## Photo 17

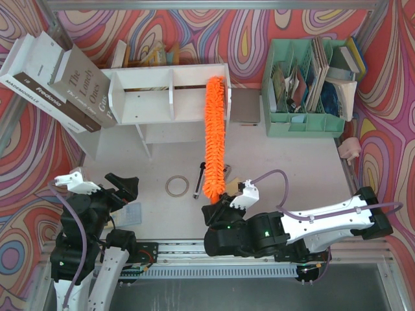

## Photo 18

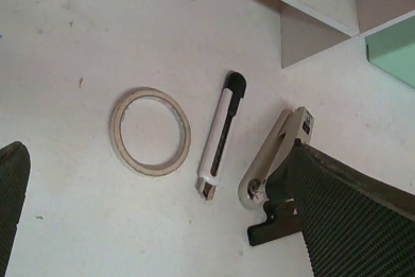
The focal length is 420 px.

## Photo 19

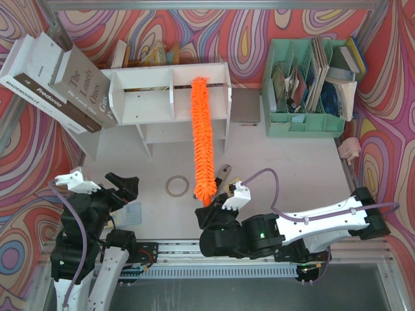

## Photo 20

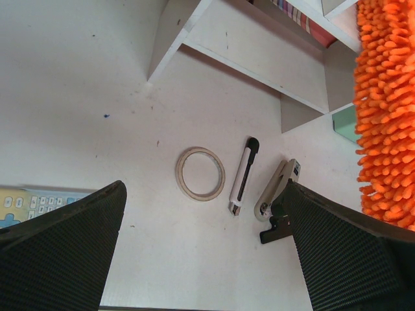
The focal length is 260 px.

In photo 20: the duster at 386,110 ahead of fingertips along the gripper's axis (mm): 143
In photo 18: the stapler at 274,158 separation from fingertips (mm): 370
